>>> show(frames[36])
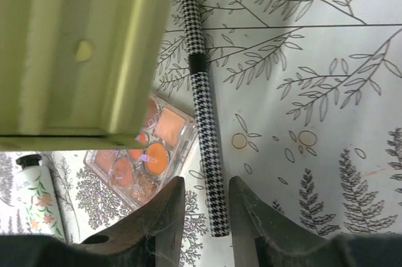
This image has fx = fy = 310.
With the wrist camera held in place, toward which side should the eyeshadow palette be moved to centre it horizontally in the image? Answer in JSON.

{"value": "right"}

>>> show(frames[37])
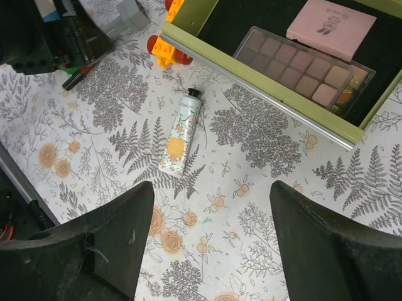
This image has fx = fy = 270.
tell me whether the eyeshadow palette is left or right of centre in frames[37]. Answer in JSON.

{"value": "right"}

